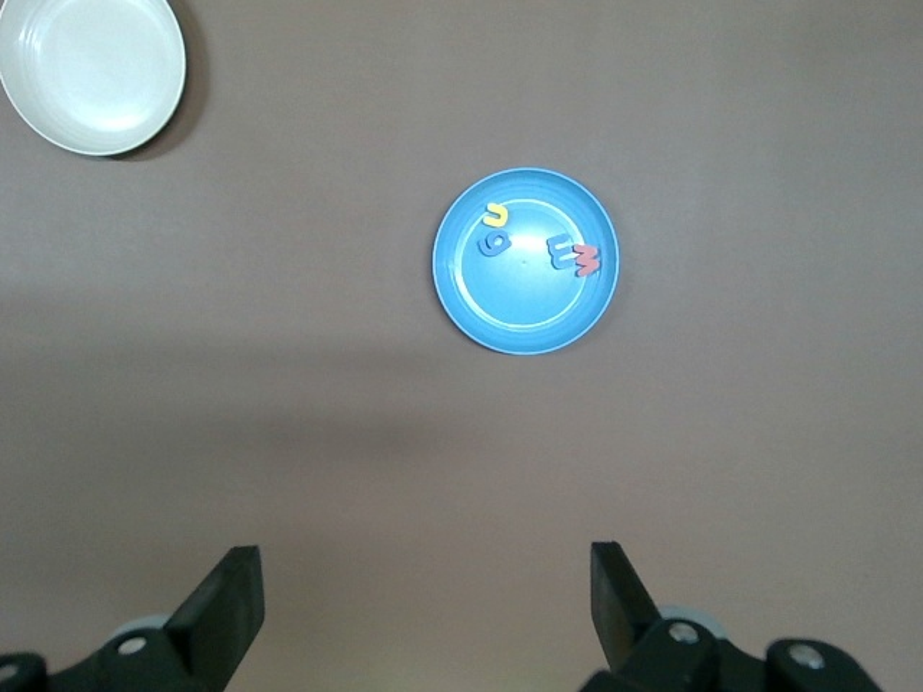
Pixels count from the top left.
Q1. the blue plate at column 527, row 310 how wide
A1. 20.0 cm

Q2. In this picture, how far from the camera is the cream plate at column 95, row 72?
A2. 59.5 cm

